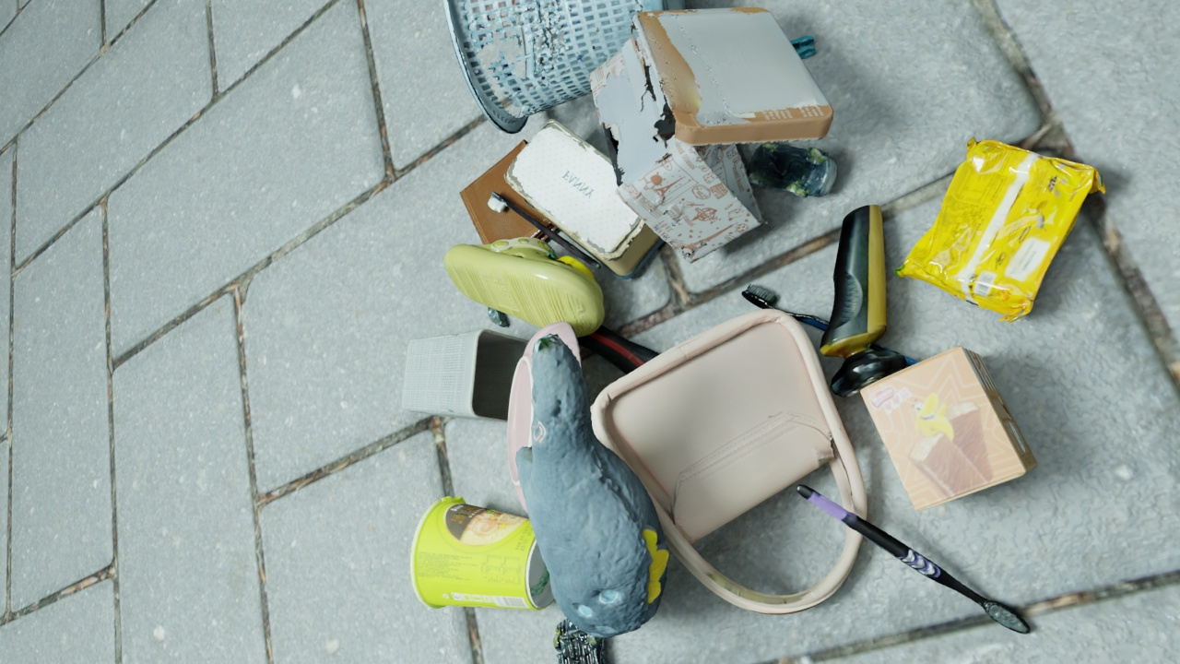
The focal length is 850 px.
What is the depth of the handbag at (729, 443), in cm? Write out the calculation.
Edges: (679, 344), (816, 606)
Actual size parallel to the image plane ≈ 24.0 cm
Apparent size = √((816 - 679)² + (606 - 344)²) = 296 px
Depth = focal length × actual size / apparent size = 850 × 24.0 / 296 = 68.9 cm
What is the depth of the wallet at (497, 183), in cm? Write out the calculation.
Edges: (516, 145), (544, 237)
Actual size parallel to the image plane ≈ 10.8 cm
Apparent size = √((544 - 516)² + (237 - 145)²) = 96 px
Depth = focal length × actual size / apparent size = 850 × 10.8 / 96 = 95.6 cm
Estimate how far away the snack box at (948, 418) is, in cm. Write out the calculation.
Edges: (917, 363), (978, 492)
Actual size parallel to the image plane ≈ 10.4 cm
Apparent size = √((978 - 917)² + (492 - 363)²) = 143 px
Depth = focal length × actual size / apparent size = 850 × 10.4 / 143 = 61.8 cm
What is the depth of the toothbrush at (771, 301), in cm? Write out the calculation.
Edges: (746, 286), (909, 366)
Actual size parallel to the image plane ≈ 15.5 cm
Apparent size = √((909 - 746)² + (366 - 286)²) = 182 px
Depth = focal length × actual size / apparent size = 850 × 15.5 / 182 = 72.4 cm
